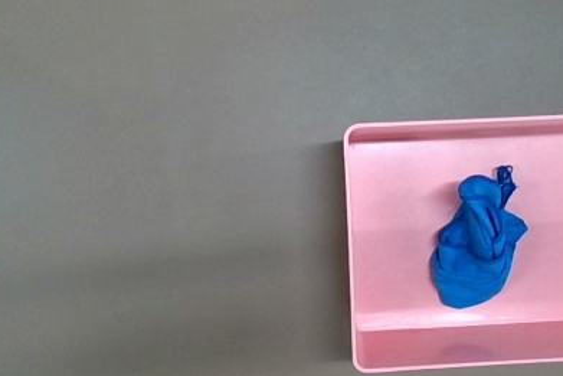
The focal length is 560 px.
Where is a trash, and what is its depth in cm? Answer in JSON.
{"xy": [475, 254], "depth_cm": 59.6}
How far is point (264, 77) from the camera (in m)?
0.598
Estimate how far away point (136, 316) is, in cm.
64.6
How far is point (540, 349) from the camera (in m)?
0.581
